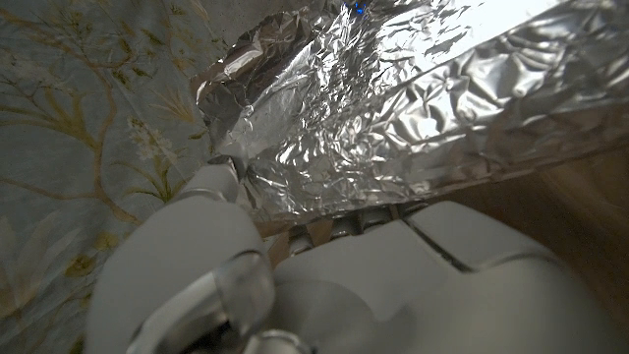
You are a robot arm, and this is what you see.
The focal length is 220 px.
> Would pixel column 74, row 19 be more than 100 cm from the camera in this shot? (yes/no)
no
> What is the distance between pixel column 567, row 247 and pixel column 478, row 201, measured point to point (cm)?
10.2 cm
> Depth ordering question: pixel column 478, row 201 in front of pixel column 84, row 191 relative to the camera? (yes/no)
yes
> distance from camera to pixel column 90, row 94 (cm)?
36.8 cm
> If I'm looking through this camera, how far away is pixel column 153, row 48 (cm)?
52.2 cm
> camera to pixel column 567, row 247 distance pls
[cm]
15.5 cm
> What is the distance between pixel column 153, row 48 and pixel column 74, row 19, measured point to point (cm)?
13.8 cm
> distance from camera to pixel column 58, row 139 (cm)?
31.3 cm
